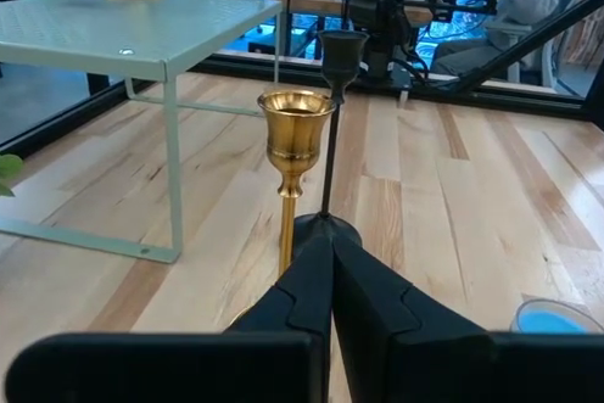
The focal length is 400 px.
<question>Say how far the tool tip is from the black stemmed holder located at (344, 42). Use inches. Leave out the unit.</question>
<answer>7.2</answer>
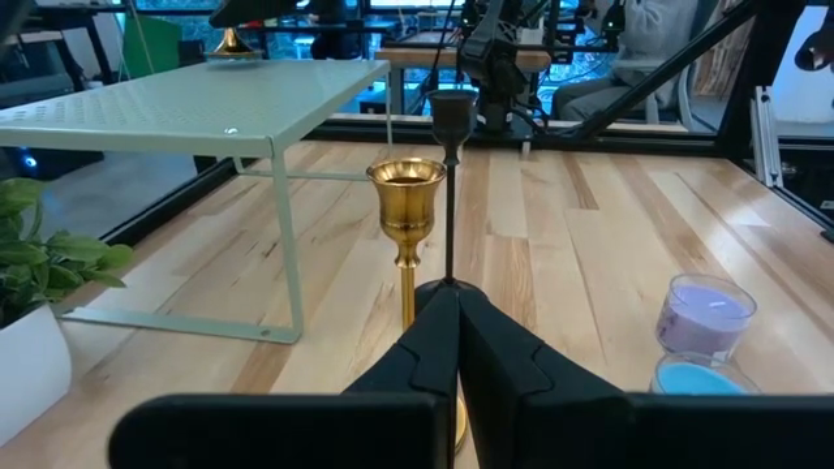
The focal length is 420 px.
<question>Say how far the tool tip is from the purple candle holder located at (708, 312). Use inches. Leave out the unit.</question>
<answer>10.4</answer>
